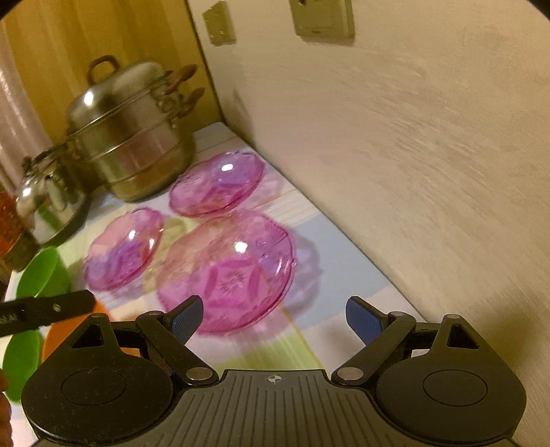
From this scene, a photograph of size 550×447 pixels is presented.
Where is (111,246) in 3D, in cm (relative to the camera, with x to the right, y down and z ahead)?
(-31.4, 1.7, 42.5)

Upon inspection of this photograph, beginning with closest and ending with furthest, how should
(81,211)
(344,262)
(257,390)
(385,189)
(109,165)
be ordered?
(257,390)
(385,189)
(344,262)
(109,165)
(81,211)

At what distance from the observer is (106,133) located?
15.75 inches

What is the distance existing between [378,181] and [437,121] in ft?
0.339

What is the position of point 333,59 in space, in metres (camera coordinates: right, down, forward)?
(0.055, -0.165, 0.192)

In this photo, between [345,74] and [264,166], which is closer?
[345,74]

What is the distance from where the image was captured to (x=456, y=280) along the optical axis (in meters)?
0.180

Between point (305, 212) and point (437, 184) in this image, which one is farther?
point (305, 212)

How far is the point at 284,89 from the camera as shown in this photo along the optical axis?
0.312 m

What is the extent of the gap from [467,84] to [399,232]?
0.543 ft

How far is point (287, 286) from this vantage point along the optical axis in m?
0.265

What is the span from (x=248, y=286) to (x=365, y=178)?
19.3cm

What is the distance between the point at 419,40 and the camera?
0.345ft

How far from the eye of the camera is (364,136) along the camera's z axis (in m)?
0.218

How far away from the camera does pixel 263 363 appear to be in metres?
0.254

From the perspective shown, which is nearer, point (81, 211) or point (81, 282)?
point (81, 282)

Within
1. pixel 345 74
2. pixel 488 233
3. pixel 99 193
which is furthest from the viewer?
pixel 99 193

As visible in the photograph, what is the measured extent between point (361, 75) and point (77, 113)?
53.4 cm

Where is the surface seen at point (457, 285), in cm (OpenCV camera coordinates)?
(15.9, 4.1, 18.0)

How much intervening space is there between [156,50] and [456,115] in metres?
0.734

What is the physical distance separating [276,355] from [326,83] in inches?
11.43

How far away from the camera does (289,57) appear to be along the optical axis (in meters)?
0.252

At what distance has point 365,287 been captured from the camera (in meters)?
0.287
